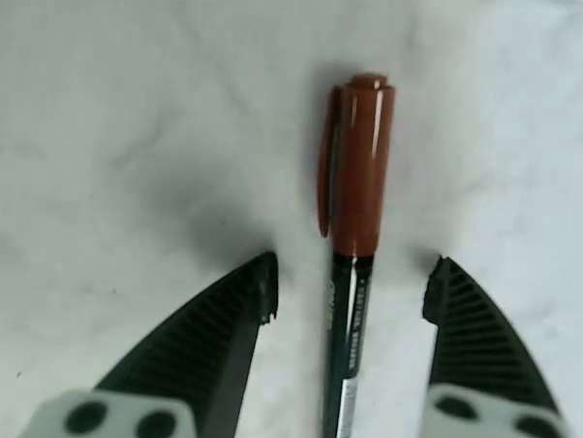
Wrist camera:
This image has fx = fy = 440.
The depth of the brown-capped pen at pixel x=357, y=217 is 124 mm.
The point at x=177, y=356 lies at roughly 91 mm from the camera.
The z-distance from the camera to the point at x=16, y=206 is 129 mm.
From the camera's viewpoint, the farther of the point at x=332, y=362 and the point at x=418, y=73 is the point at x=332, y=362.
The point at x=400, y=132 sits 125 mm from the camera.
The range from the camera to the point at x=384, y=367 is 157 mm.
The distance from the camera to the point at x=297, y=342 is 151 mm.
